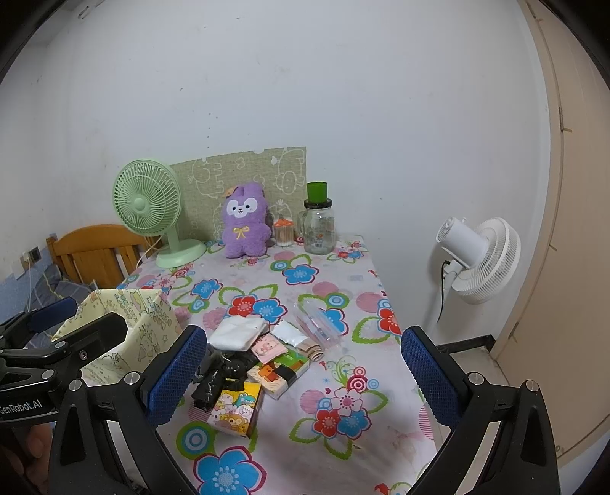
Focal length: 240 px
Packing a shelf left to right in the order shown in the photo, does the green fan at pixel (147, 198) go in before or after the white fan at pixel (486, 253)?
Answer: before
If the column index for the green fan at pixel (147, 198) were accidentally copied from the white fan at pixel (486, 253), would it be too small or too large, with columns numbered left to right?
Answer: too large
